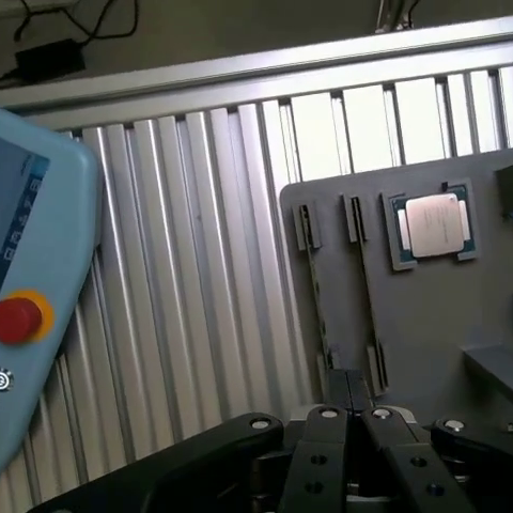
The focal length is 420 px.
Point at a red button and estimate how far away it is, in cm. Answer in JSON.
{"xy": [13, 320], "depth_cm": 27.0}
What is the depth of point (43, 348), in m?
0.291
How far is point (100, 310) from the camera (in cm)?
32.8
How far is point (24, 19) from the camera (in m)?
1.206
